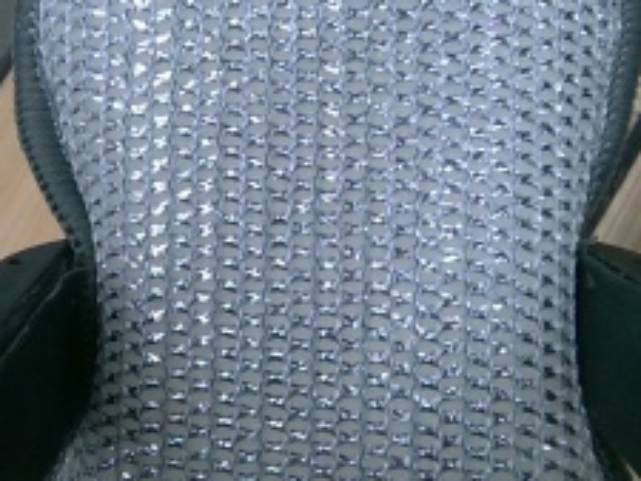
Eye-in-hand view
The point at [331, 75] is at a depth of 0.087 m.
The estimated depth of the point at [232, 155] from the camera is 0.085 m.
Along the camera's viewing axis, the pouch @ [334, 240] is 0.086 m out.
The point at [115, 459] sits 0.084 m from the camera.
In camera coordinates, the point at [292, 303] has a depth of 0.085 m.
